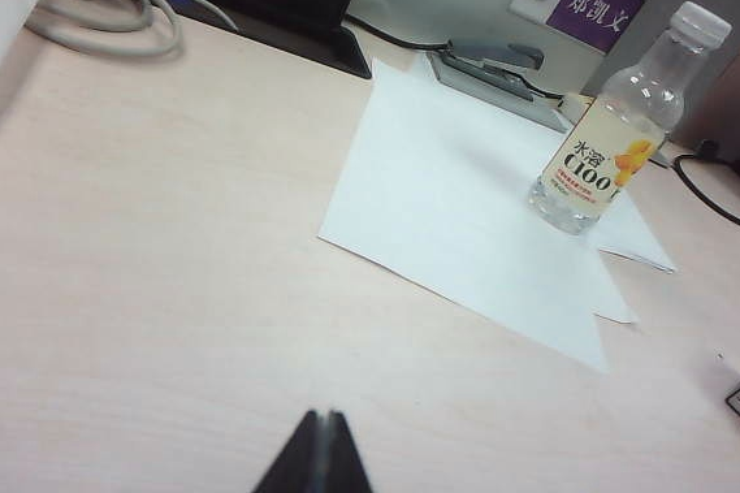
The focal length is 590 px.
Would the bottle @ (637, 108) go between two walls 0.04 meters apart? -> No
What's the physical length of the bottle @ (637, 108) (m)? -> 0.201 meters
